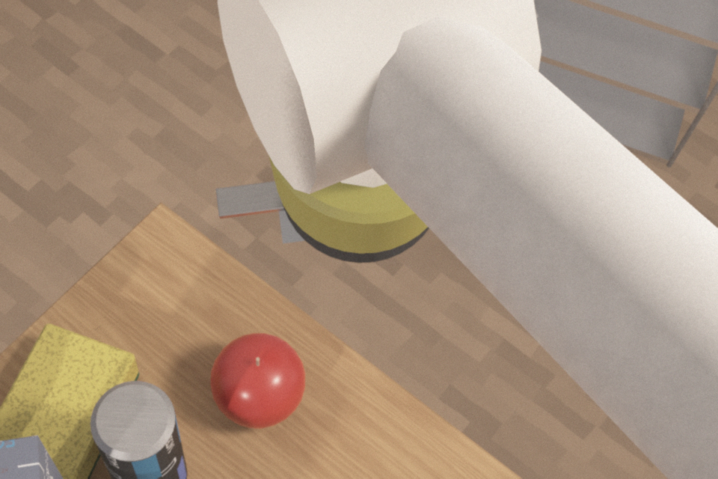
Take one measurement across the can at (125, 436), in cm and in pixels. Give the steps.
Real span ≈ 5.1 cm
Edges: (96, 443), (177, 425)
Apparent span = √((177 - 96)² + (443 - 425)²) = 83 px
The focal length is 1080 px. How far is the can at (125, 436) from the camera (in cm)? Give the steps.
Depth = focal length · real span / apparent span = 1080 · 5.1 / 83 = 66.4 cm
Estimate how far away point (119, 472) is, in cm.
70.5
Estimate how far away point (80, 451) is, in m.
0.770
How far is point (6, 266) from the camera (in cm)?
174.4
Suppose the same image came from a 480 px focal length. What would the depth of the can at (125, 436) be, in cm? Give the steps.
Depth = focal length · real span / apparent span = 480 · 5.1 / 83 = 29.5 cm
